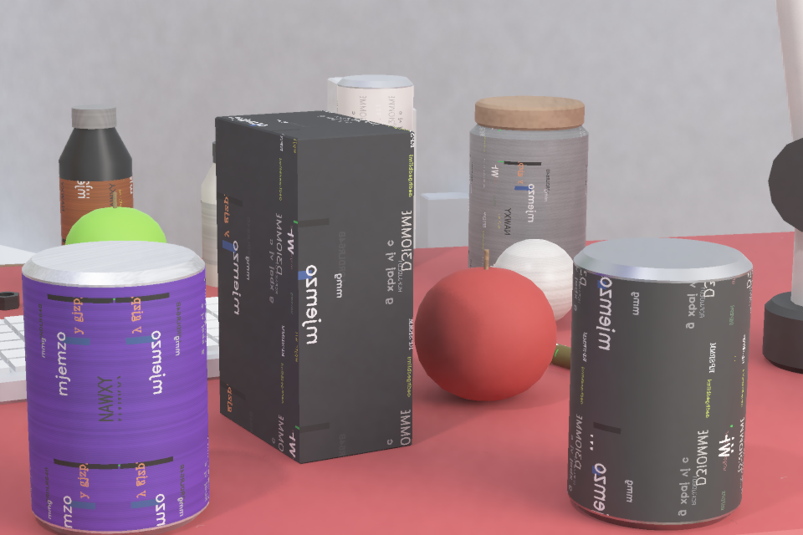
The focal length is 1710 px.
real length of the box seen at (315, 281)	17.0 cm
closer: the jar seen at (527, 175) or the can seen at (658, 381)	the can
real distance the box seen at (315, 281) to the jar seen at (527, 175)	34.3 cm
